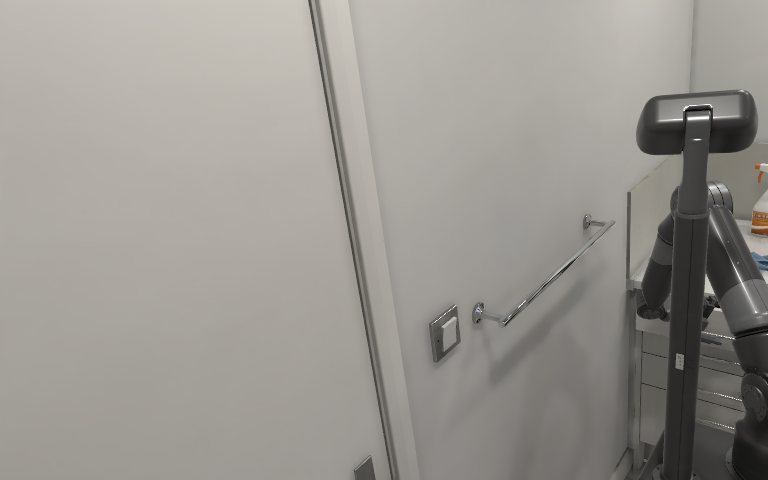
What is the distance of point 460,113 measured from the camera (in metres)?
1.039

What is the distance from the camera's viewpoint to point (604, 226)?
4.931 feet

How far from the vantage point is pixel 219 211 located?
684 millimetres

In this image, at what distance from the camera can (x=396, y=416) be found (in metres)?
0.993

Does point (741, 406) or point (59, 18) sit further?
point (741, 406)

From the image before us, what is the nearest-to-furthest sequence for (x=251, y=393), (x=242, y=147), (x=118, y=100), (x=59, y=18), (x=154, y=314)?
(x=59, y=18)
(x=118, y=100)
(x=154, y=314)
(x=242, y=147)
(x=251, y=393)

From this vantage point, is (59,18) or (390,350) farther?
(390,350)

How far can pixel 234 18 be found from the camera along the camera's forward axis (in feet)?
2.179

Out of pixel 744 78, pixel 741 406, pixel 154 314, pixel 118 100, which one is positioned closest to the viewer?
pixel 118 100

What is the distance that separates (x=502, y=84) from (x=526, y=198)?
277 mm

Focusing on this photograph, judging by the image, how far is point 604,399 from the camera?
1.911 m

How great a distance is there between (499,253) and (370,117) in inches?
19.76

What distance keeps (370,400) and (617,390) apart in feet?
4.545

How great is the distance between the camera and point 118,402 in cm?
62.0

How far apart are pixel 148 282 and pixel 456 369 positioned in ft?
2.296

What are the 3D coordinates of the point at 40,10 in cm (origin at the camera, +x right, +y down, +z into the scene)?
(-31.4, -21.0, 51.4)

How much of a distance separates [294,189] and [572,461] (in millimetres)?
1431

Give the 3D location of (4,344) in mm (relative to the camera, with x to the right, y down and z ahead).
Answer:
(-356, 98, 528)

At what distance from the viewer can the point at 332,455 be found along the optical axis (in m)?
0.900

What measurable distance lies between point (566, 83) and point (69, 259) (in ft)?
3.836

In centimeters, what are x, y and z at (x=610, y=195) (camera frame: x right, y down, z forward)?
(68.1, -13.4, 169.1)

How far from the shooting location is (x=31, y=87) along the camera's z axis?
0.517 meters

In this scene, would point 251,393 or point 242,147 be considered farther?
point 251,393
